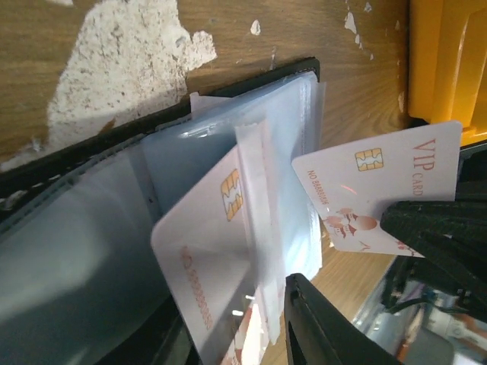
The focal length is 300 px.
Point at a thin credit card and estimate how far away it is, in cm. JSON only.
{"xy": [352, 180], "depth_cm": 11.7}
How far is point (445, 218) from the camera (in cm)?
11.2
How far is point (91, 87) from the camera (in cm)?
6.1
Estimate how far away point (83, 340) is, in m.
0.068
